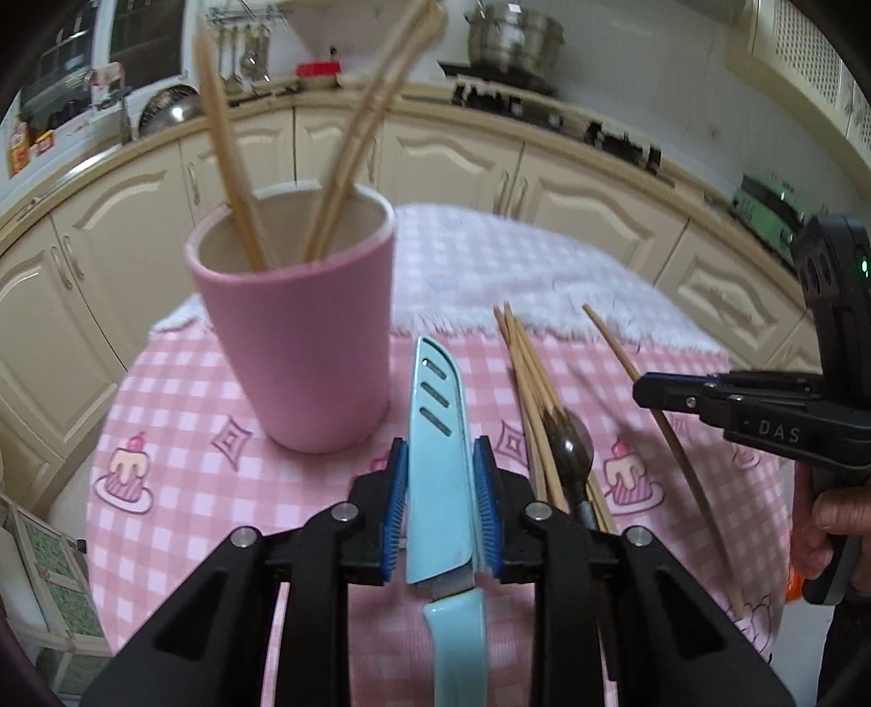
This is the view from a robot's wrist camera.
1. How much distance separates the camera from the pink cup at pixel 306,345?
0.108 metres
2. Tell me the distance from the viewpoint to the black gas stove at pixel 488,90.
0.677 metres
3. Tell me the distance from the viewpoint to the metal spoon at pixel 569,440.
0.169 metres
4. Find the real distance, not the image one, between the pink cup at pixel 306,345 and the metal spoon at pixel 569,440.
0.140 metres
